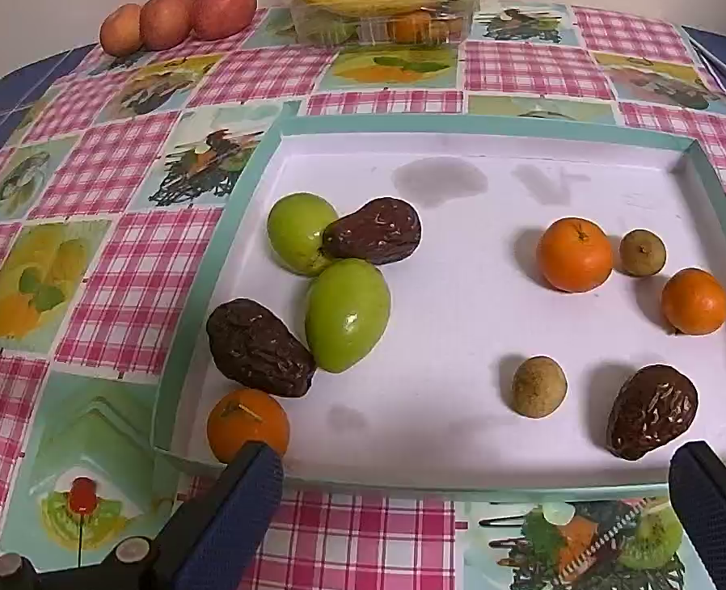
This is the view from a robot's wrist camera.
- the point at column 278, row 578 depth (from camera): 18.0 centimeters
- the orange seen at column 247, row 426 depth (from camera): 19.1 centimeters
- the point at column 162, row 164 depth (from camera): 37.0 centimeters
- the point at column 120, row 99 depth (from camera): 45.2 centimeters
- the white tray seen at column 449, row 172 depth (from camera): 31.1 centimeters
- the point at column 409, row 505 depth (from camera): 19.4 centimeters
